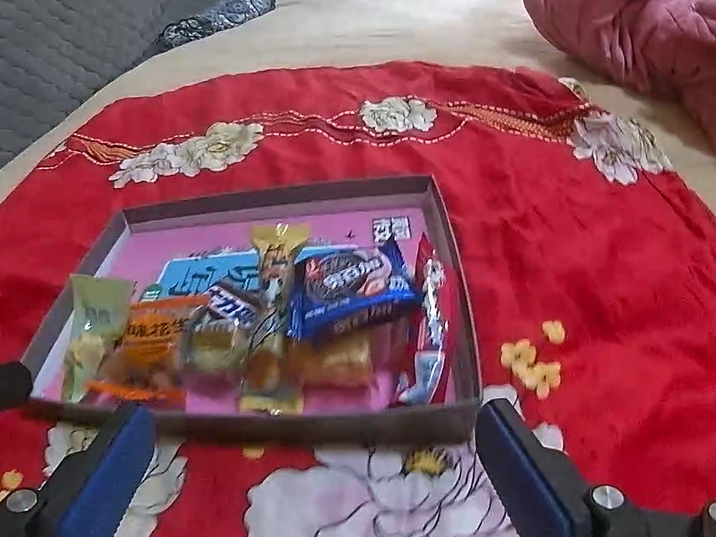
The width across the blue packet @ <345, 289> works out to 6.8 centimetres.
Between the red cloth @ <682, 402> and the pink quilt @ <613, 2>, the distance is 62.8 centimetres.
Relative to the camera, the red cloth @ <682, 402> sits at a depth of 19.6 centimetres.
